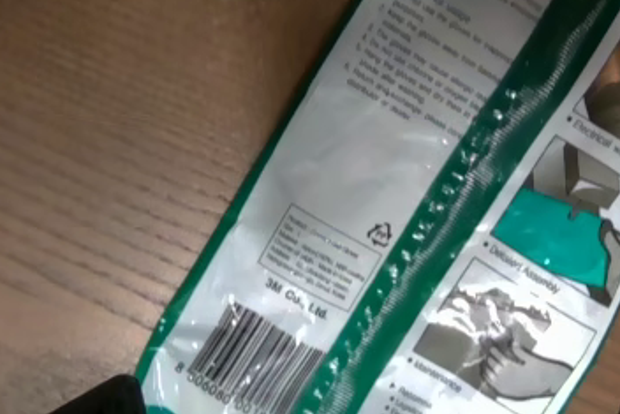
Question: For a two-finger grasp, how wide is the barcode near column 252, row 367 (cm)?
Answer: 3.5cm.

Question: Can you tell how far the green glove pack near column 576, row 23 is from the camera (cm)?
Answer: 17.8cm.

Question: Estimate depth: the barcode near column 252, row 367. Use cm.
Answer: 19.1cm.

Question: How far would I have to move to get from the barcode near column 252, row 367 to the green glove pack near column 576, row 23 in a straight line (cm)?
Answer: 15.3cm.

